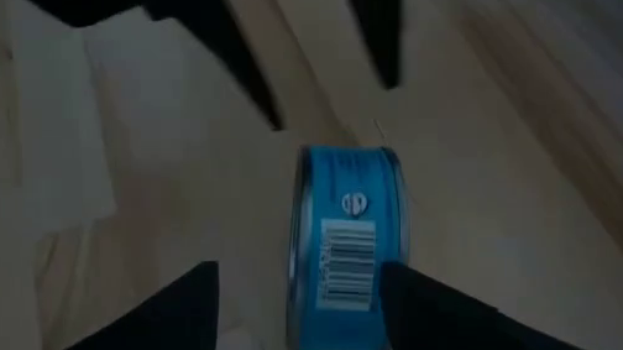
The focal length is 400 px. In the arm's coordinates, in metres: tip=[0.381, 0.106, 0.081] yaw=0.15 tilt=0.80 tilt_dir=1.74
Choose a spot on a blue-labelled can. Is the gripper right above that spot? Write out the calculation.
Blue-labelled can: at (349, 225)
Spot straight below the gripper: (294, 294)
Offset right in the picture ~ 0.017 m
Offset up in the picture ~ 0.019 m
Picture right, in the arm's axes = (cos(yaw), sin(yaw)) = (cos(0.15), sin(0.15)) = (0.989, 0.149)
Picture up, in the arm's axes = (-sin(yaw), cos(yaw)) = (-0.149, 0.989)
Move = offset right * picture right + offset up * picture up = 0.017 * (0.989, 0.149) + 0.019 * (-0.149, 0.989) = (0.014, 0.021) m
Goal = tip + move = (0.381, 0.106) + (0.014, 0.021) = (0.395, 0.127) m
Distance to move = sqrt(0.014**2 + 0.021**2) = 0.025 m
Lined up (within 0.02 m)? 0.025 >= 0.02, so no
